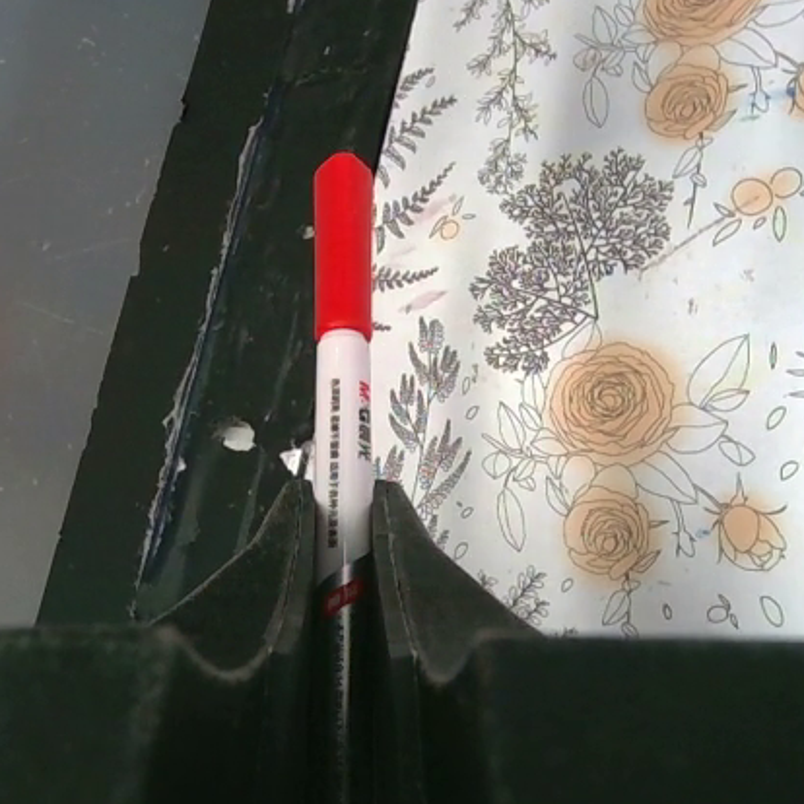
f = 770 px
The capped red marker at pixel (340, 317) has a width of 1.1 centimetres.
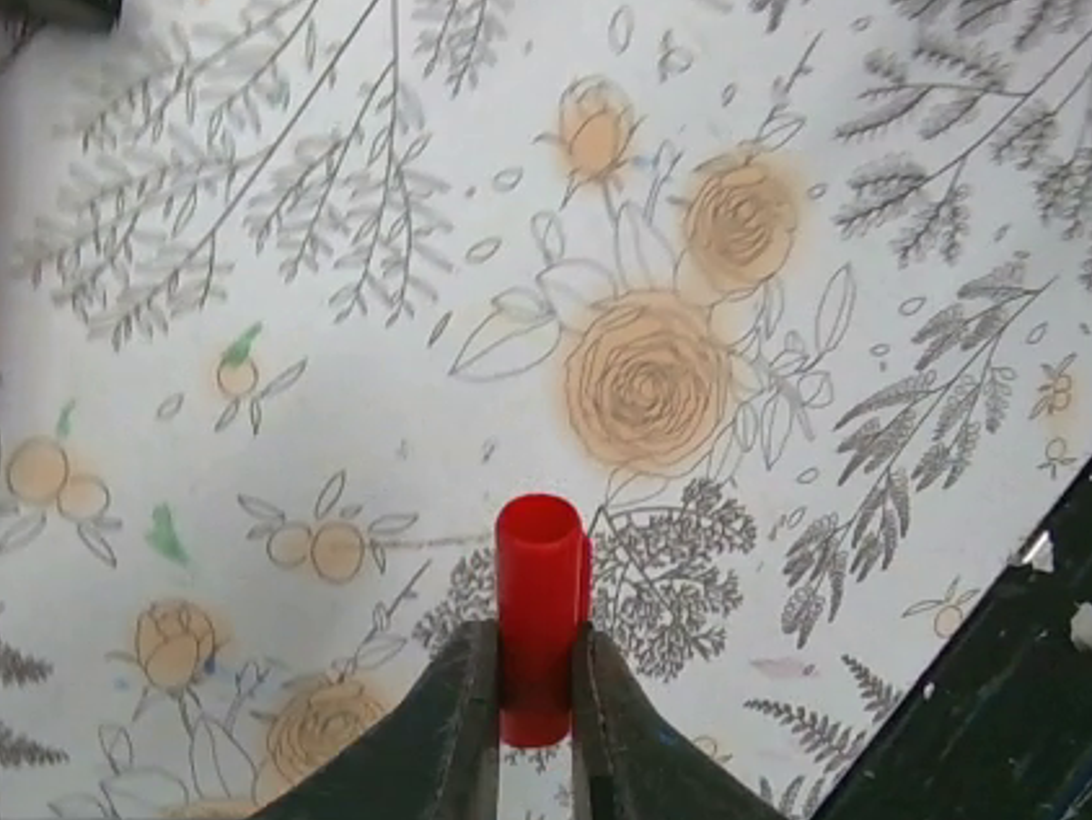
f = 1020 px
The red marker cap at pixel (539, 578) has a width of 1.2 centimetres.
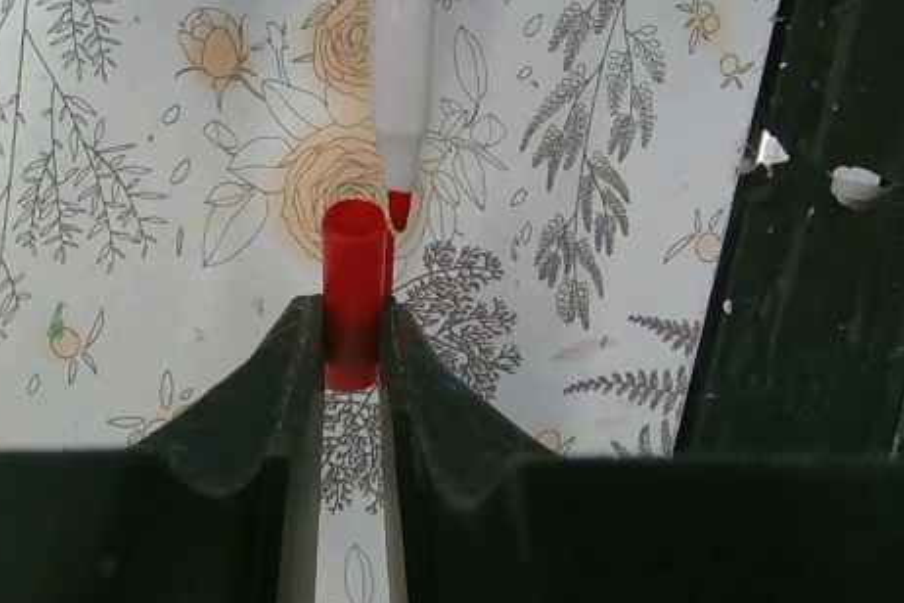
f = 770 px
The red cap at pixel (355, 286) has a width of 1.1 centimetres.
